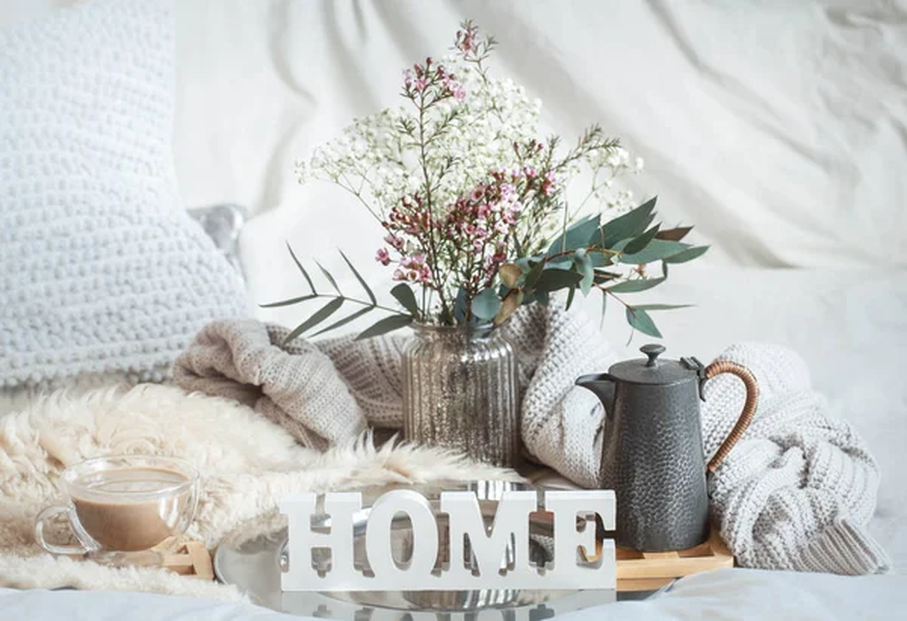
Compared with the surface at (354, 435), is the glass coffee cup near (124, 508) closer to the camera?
yes

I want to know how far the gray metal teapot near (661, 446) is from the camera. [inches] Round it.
60 inches

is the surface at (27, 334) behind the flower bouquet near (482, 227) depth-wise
yes

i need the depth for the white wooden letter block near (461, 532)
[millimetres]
1461 millimetres

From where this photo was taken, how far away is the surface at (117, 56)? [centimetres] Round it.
208 centimetres

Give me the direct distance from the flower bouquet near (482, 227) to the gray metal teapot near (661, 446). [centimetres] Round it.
25 centimetres

